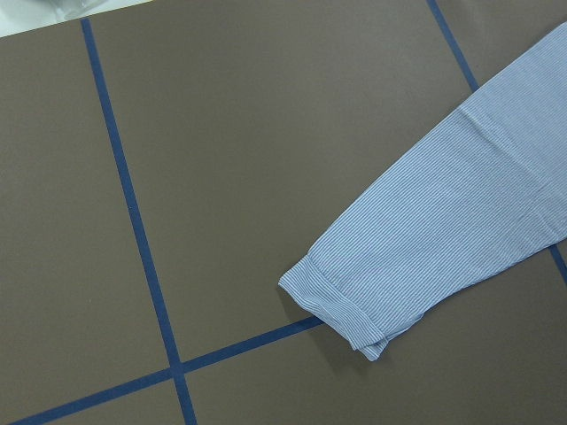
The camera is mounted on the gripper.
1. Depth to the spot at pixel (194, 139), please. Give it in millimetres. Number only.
434
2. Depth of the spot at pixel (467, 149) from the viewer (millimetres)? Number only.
450
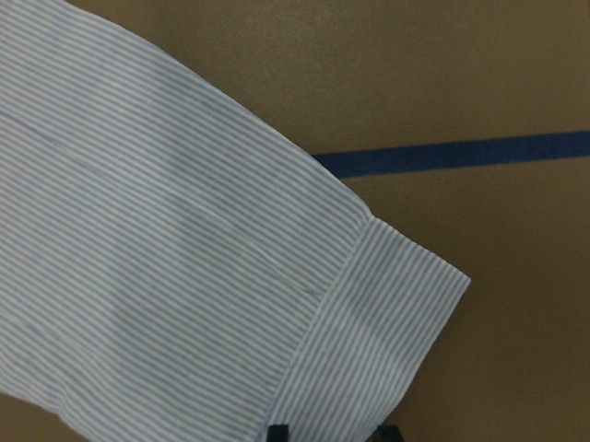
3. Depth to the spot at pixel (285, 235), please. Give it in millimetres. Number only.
162
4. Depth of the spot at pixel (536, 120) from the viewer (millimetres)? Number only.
164
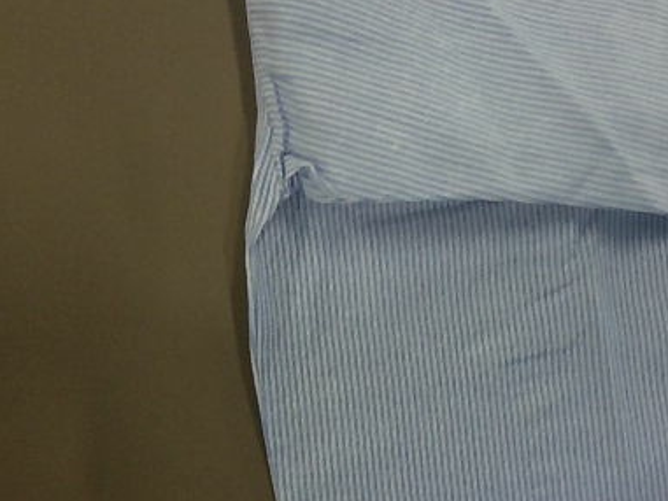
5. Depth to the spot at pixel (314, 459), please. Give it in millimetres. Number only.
296
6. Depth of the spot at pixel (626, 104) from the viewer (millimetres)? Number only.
309
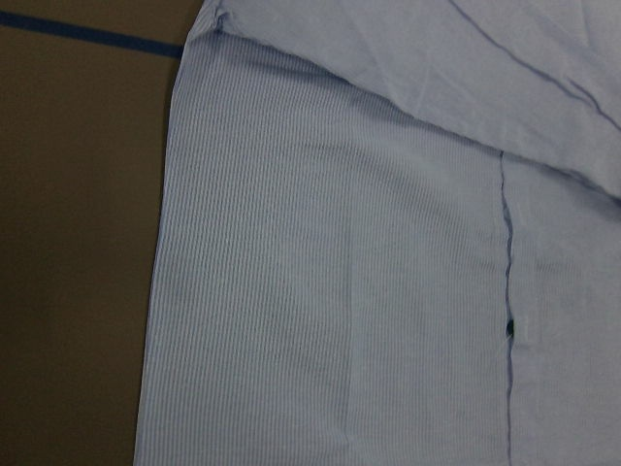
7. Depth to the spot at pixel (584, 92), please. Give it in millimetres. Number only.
413
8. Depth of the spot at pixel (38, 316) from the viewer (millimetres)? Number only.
256
